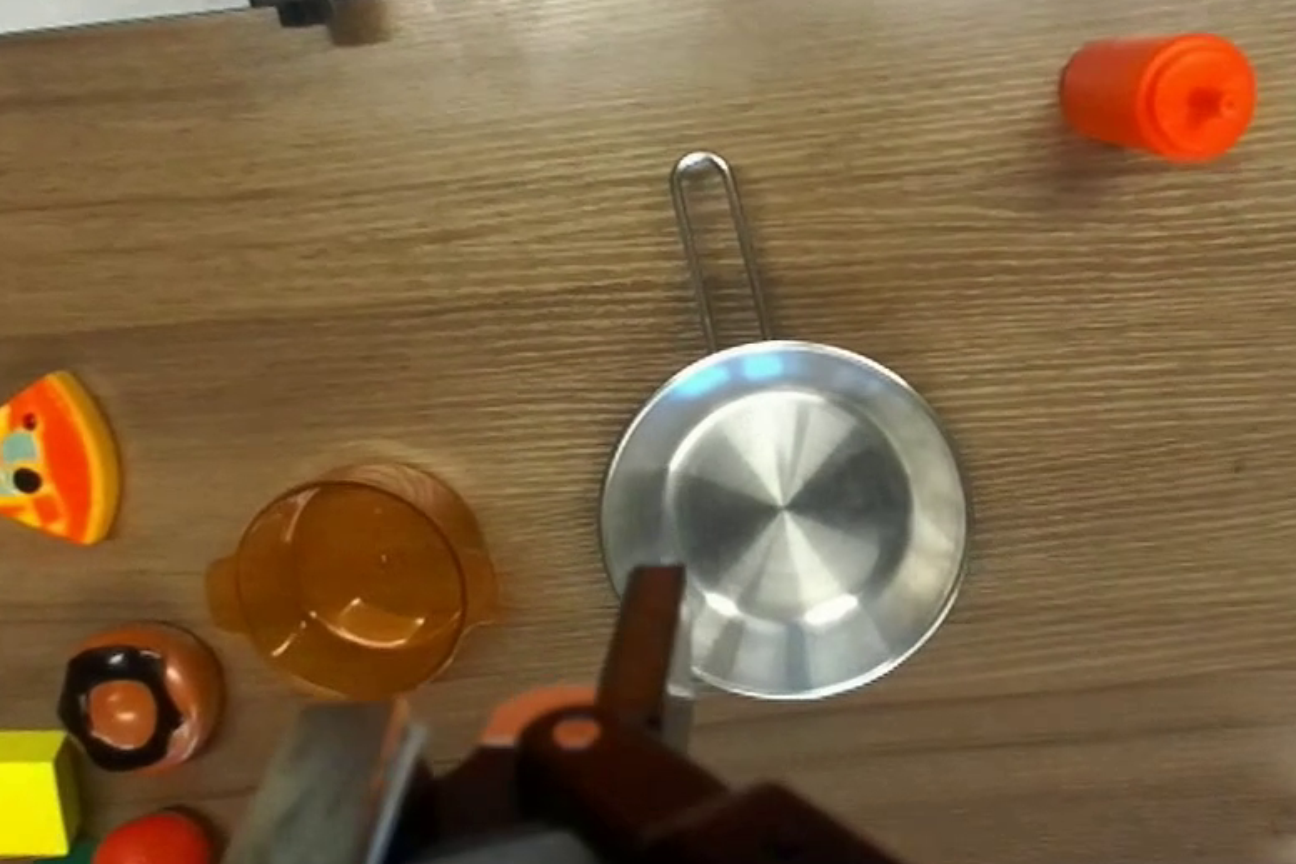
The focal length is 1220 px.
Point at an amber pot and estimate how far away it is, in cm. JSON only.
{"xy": [356, 576], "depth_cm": 47.1}
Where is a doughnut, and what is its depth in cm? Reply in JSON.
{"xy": [182, 689], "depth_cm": 46.9}
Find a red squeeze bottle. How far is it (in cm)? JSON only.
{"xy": [1175, 99], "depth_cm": 34.2}
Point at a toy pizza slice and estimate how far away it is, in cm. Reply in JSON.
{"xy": [40, 457], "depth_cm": 45.0}
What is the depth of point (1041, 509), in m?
0.47
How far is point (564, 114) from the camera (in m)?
0.43
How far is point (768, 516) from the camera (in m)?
0.47
